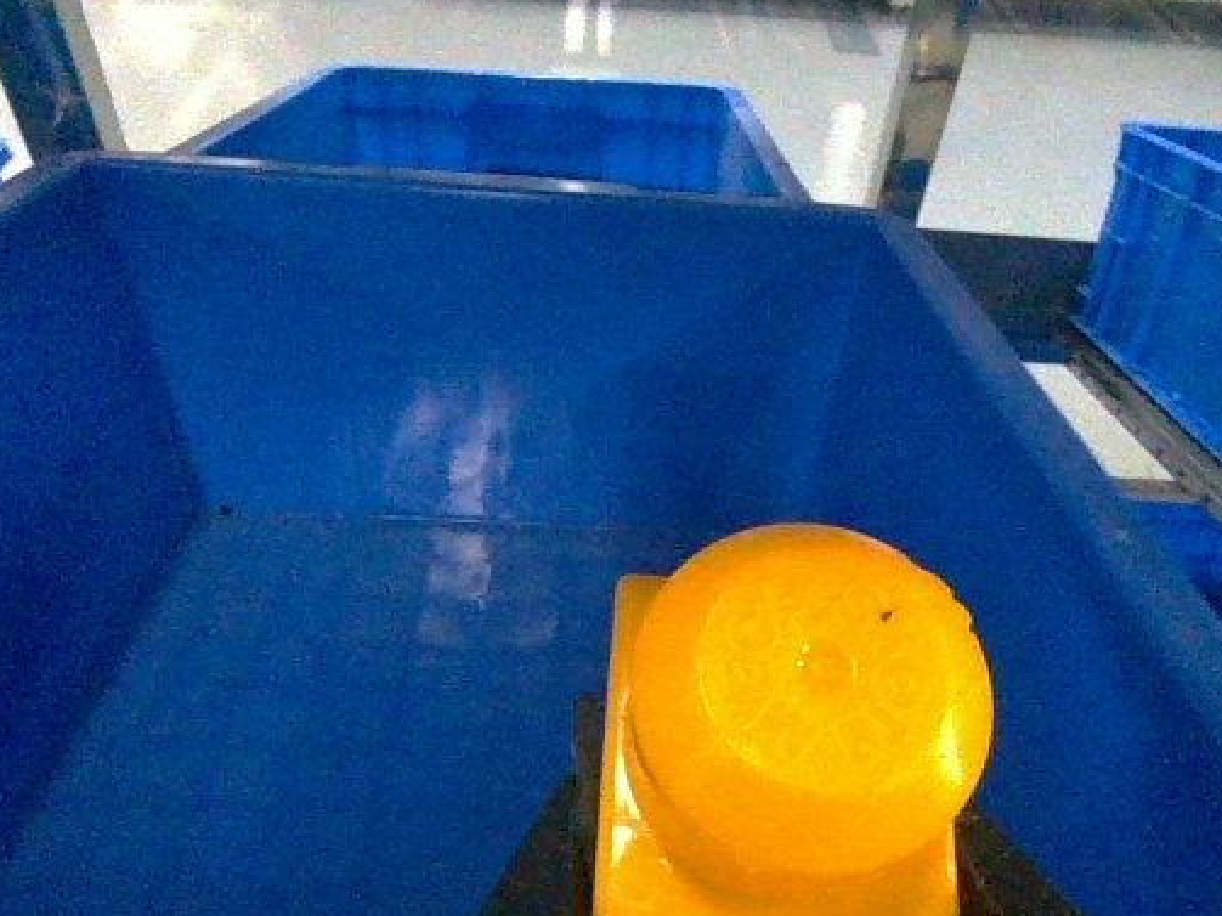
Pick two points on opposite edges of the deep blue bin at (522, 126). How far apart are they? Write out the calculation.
Actual size ≈ 33.5 cm
Edges: (257, 106), (773, 145)
Apparent size = √((773 - 257)² + (145 - 106)²) = 517 px
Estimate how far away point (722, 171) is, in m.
0.744
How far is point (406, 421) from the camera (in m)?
0.470
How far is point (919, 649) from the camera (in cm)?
7.2
